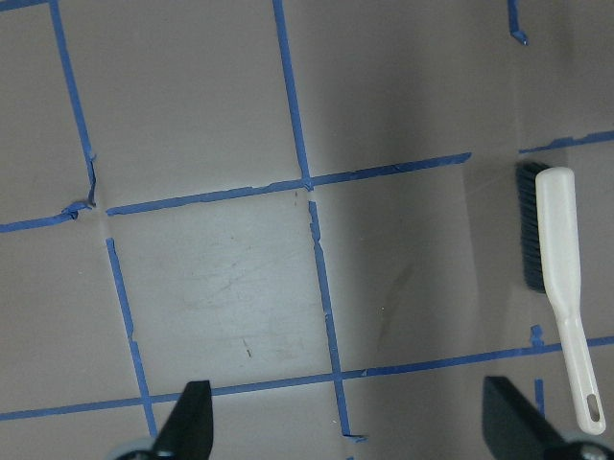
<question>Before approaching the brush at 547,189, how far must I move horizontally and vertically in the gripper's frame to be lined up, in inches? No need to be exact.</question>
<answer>The gripper should go 9 inches to the right and 3 inches up.</answer>
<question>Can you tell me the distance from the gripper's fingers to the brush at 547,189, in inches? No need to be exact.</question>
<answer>Around 15 inches, I'd say.</answer>
